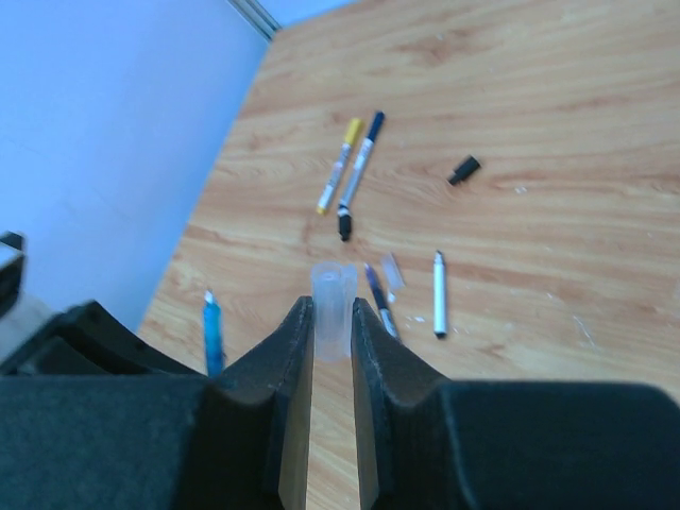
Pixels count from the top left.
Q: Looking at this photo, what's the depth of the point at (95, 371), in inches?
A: 8.5 in.
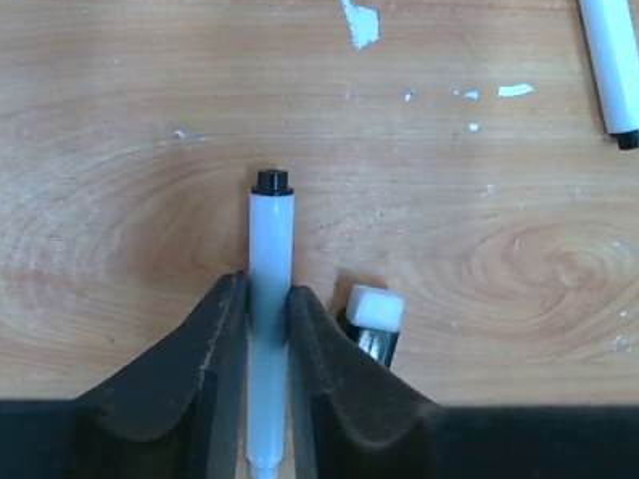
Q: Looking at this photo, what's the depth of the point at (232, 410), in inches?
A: 5.0 in.
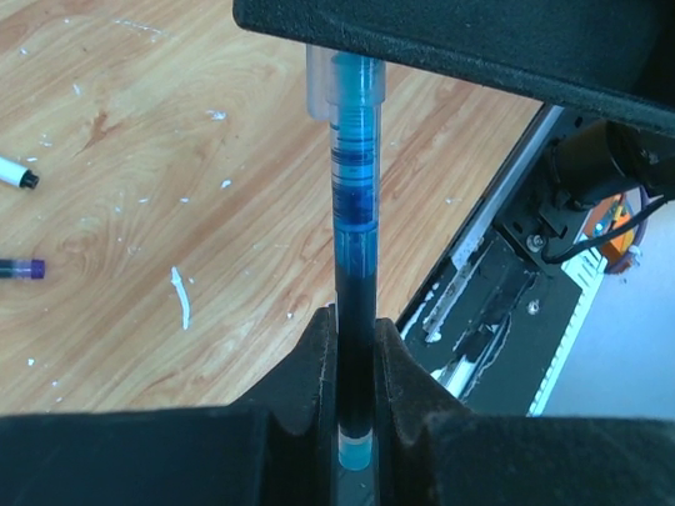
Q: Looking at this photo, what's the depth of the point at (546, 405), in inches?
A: 14.1 in.
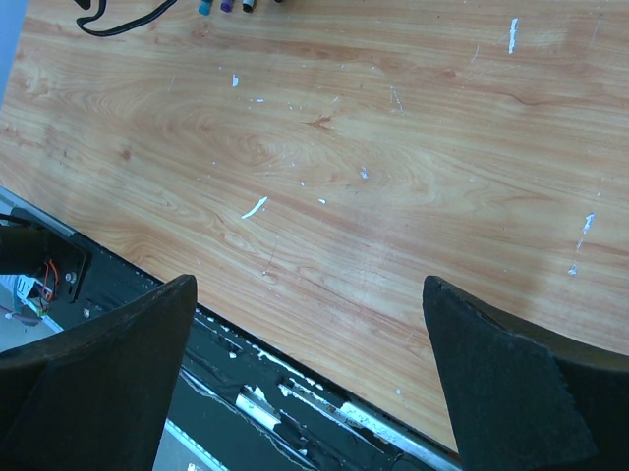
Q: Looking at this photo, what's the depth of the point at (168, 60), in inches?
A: 17.3 in.
